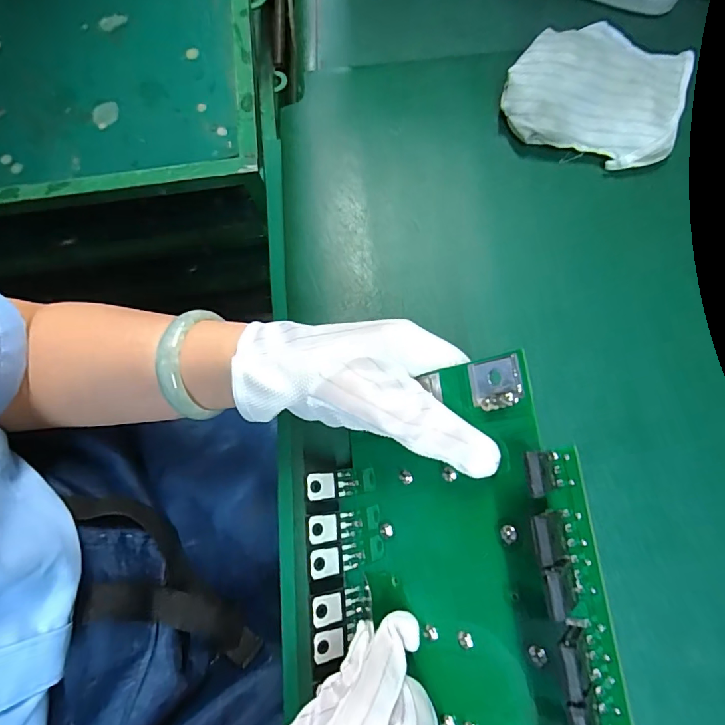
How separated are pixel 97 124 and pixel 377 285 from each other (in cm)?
41.7

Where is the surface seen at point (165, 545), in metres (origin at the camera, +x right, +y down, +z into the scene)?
(-0.151, 0.141, 0.342)

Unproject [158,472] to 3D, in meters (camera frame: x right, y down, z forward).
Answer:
(-0.167, 0.090, 0.364)

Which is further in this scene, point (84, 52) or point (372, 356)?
point (84, 52)

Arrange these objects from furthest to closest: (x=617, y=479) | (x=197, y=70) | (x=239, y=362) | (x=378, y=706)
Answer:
(x=197, y=70), (x=617, y=479), (x=239, y=362), (x=378, y=706)

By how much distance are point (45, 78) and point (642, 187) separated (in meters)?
0.637

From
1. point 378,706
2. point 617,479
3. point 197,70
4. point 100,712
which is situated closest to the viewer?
point 378,706

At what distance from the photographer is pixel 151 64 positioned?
519 mm

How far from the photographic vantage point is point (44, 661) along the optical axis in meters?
0.242

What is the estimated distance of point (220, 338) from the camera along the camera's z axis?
0.875 ft

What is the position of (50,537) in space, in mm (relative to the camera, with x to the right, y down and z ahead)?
(-185, 103, 263)

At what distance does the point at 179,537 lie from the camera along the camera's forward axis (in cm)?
35.0

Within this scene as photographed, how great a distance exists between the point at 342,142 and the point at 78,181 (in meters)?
0.310

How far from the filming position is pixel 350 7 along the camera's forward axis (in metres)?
0.365

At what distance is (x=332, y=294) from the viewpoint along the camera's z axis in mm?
304

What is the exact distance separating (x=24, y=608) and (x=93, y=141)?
1.594ft

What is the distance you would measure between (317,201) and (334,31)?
0.159 meters

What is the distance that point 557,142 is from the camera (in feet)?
1.041

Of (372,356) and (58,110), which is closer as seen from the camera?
(372,356)

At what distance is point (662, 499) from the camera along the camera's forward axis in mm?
260

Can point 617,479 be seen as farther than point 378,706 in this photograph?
Yes

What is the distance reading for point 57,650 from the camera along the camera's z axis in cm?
24.9

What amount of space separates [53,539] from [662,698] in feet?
1.172
